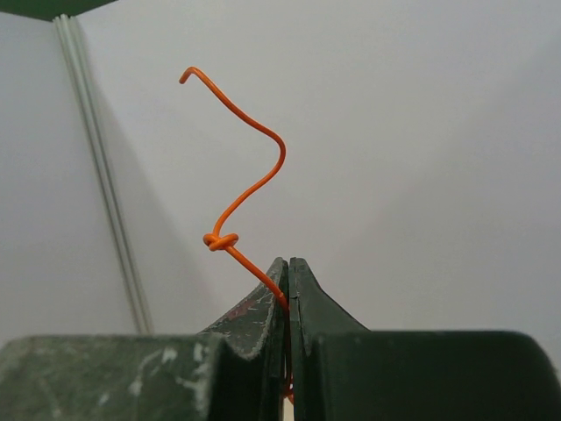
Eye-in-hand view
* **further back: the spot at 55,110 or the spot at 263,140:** the spot at 55,110
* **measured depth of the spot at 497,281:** 63.9 cm
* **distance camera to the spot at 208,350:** 3.3 cm
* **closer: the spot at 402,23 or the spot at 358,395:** the spot at 358,395
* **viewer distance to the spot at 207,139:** 84.4 cm
